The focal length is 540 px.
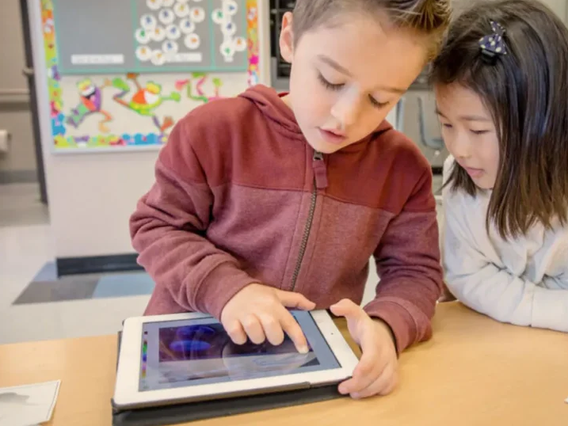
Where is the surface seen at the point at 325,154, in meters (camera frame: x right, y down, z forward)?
(0.06, -0.09, 0.77)

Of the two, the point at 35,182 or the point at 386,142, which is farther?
the point at 35,182

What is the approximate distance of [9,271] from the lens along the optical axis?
265cm

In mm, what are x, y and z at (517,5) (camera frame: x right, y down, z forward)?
(328, -291, 727)

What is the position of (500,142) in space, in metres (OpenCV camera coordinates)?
(0.30, -0.10, 0.72)

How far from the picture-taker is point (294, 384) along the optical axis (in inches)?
21.4

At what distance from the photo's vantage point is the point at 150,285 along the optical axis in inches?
95.9

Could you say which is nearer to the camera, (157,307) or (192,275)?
(192,275)

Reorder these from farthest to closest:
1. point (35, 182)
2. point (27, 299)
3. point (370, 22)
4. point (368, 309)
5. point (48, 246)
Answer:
point (35, 182) → point (48, 246) → point (27, 299) → point (368, 309) → point (370, 22)

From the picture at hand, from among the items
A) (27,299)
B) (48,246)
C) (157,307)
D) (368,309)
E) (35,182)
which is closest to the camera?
(368,309)

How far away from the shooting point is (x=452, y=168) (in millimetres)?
882

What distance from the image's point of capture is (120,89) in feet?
8.02

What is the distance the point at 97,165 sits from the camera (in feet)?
8.36

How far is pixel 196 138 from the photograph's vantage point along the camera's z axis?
753 mm

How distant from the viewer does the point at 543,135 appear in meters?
0.72

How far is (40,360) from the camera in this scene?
0.65 metres

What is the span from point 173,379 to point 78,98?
2.14 m

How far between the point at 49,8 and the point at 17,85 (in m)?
3.04

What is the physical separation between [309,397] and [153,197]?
362 millimetres

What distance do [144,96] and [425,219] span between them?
194 cm

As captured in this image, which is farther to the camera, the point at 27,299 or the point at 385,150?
the point at 27,299

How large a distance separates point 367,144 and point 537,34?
28 centimetres

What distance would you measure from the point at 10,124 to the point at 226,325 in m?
5.16
